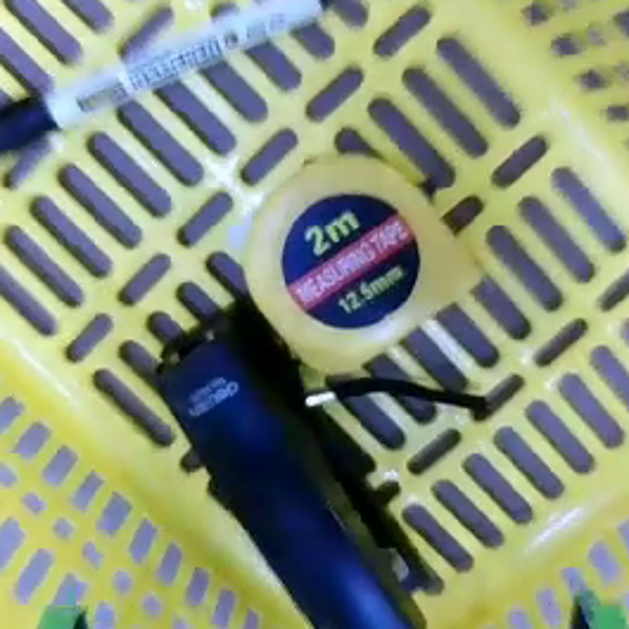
What would the coordinates of the round yellow plastic tape measure be in the camera's reference frame (x forward, y left, z up), in cm? Answer: (24.5, -0.8, 2.9)
